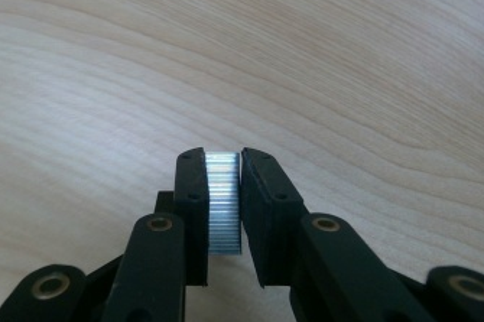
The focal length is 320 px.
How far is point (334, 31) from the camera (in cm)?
14.8
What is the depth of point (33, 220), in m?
0.124
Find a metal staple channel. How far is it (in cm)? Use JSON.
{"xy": [220, 161], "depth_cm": 10.2}
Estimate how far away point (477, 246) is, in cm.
12.2
